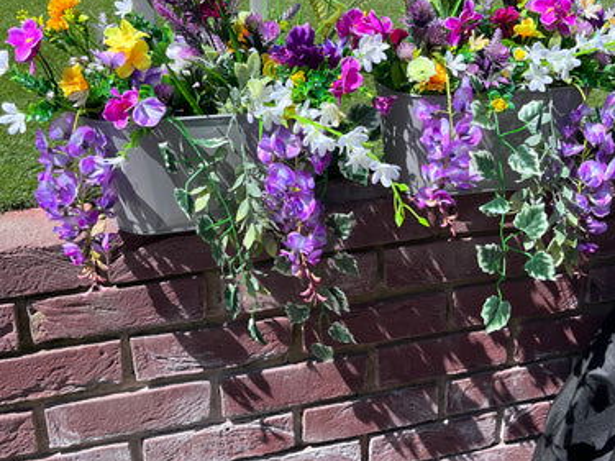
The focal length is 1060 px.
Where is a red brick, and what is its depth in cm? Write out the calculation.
Pixel: (117, 309)
Opposite edges: (31, 322), (204, 297)
Span in the image = √((204 - 31)² + (322 - 297)²) = 175 px
Actual span ≈ 23.5 cm
Depth = focal length · actual span / span in the image = 1060 · 23.5 / 175 = 142.3 cm
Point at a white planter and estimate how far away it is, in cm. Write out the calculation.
Pixel: (412, 132)
Opposite edges: (384, 145), (579, 104)
Span in the image = √((579 - 384)² + (145 - 104)²) = 199 px
Actual span ≈ 26.2 cm
Depth = focal length · actual span / span in the image = 1060 · 26.2 / 199 = 139.6 cm
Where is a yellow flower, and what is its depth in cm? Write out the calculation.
Pixel: (128, 48)
Opposite edges: (117, 27), (140, 69)
Span in the image = √((140 - 117)² + (69 - 27)²) = 48 px
Actual span ≈ 5.7 cm
Depth = focal length · actual span / span in the image = 1060 · 5.7 / 48 = 125.9 cm
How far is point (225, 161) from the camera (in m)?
1.324
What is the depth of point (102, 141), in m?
1.287
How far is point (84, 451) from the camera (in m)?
1.496
